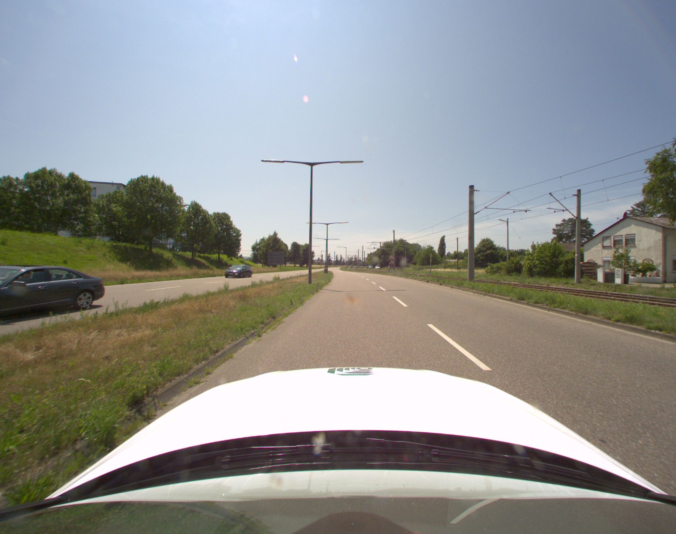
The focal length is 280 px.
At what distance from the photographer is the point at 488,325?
6413mm

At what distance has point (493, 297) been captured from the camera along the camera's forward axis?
11.4 meters

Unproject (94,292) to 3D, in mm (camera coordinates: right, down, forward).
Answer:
(-8397, 853, 9783)

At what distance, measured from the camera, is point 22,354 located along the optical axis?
4.07 metres

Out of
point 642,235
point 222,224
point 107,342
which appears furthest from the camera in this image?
point 222,224

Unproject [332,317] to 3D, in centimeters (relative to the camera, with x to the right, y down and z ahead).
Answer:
(-15, 140, 773)

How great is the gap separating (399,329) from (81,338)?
564 cm

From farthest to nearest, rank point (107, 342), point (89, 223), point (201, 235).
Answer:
point (201, 235), point (89, 223), point (107, 342)

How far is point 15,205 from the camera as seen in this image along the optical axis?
31351mm

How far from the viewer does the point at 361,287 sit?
18.0 metres

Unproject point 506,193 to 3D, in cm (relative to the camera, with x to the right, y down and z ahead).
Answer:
(1241, -534, 1979)

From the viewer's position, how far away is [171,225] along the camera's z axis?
36708 millimetres

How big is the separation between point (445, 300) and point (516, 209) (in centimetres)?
1384

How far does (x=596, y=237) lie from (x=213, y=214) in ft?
201

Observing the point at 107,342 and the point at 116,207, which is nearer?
the point at 107,342

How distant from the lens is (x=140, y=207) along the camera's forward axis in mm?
33745

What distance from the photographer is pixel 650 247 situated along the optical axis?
91.3 feet

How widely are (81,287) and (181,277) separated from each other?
17.8 meters

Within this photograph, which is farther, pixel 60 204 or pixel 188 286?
pixel 60 204

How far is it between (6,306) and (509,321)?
508 inches

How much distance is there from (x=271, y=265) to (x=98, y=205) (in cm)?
3603

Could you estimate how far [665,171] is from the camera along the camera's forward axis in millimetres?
18734

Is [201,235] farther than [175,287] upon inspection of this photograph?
Yes
